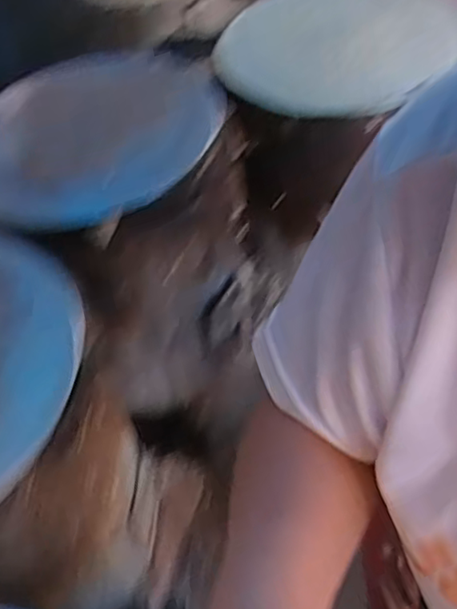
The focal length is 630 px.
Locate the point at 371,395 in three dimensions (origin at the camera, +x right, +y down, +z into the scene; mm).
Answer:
(61, 39, 268)

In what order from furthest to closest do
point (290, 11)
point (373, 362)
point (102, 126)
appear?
point (290, 11)
point (102, 126)
point (373, 362)

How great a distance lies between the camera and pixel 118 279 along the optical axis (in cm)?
84.6

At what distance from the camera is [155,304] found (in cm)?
92.9

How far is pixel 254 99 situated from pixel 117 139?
0.215m

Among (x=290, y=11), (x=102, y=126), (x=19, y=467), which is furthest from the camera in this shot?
(x=290, y=11)

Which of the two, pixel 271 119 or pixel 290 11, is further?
pixel 290 11

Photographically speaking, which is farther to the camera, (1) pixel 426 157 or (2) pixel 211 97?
(2) pixel 211 97

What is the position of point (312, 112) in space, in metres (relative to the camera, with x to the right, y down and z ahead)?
(0.121, -0.278, 0.918)

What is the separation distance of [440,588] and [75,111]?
82.2 cm

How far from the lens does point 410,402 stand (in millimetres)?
256

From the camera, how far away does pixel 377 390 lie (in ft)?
0.865

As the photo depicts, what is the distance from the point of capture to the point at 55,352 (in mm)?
647

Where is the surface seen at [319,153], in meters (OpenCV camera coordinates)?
(0.139, -0.229, 0.966)

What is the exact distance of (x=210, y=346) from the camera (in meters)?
1.098

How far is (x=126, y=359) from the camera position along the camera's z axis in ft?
3.150

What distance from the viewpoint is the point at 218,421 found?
1.308m

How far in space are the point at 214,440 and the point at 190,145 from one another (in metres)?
0.705

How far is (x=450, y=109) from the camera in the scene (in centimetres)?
21.7

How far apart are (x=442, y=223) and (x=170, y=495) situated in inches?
36.41

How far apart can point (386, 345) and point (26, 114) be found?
0.843m

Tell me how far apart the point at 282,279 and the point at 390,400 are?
93.8cm

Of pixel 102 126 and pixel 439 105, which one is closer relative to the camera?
pixel 439 105
